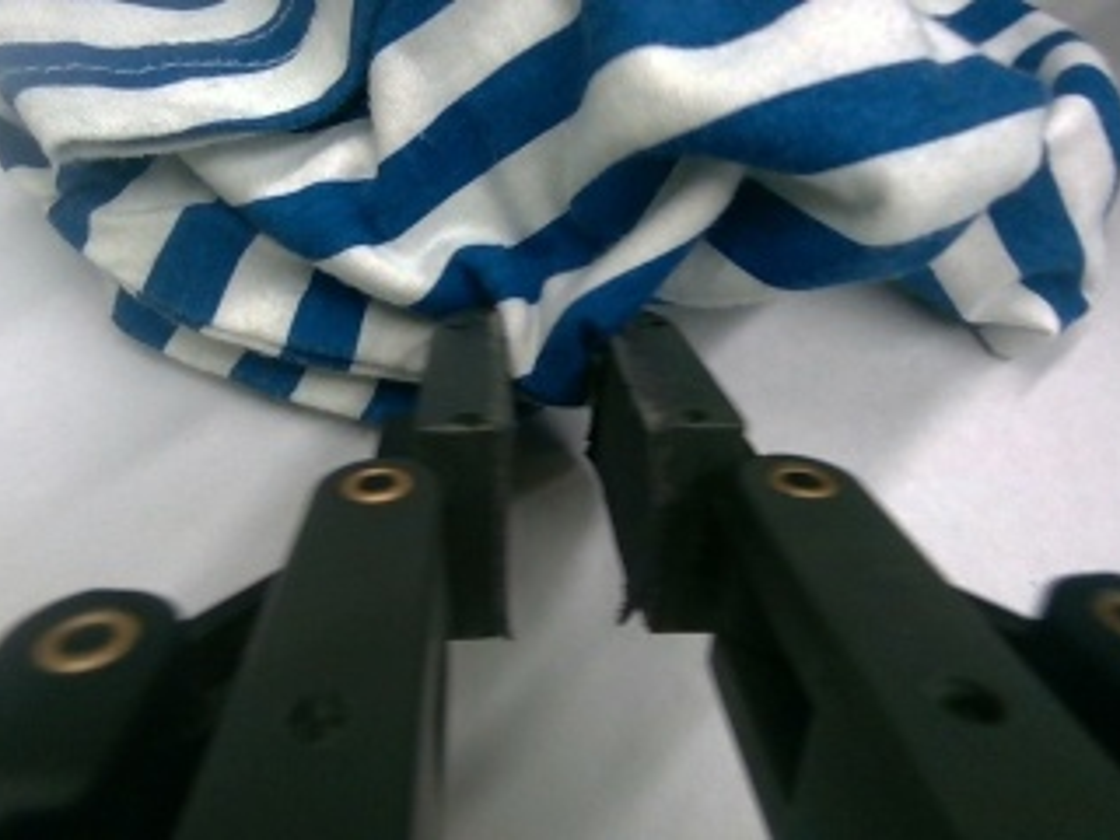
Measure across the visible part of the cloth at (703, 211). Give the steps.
Real size ~ 15.4 cm
Edges: (50, 211), (1107, 211)
Size in pixels = 1107 - 50 = 1057 px
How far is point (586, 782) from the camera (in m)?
0.095
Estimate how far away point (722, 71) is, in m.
0.081
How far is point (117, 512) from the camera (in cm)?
10.2
